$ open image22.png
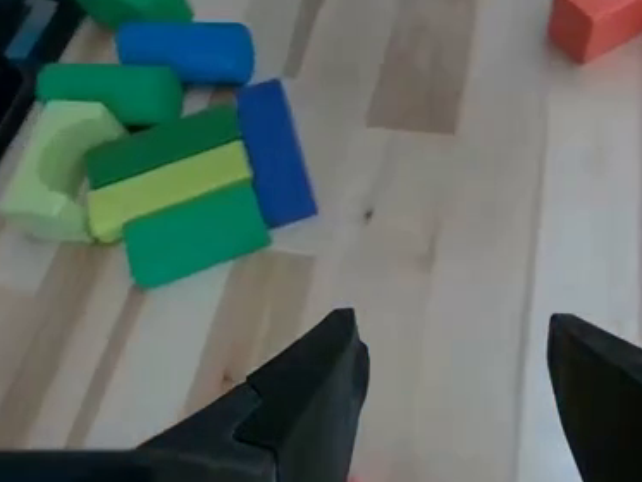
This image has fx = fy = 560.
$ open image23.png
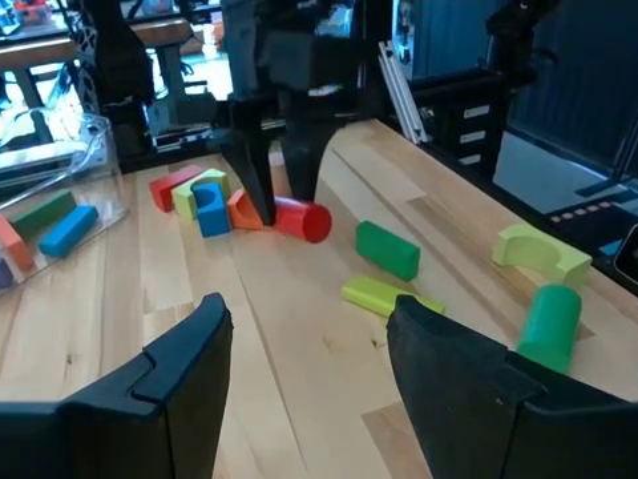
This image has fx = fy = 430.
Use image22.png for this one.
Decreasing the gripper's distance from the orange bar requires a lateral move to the right.
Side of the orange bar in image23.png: left.
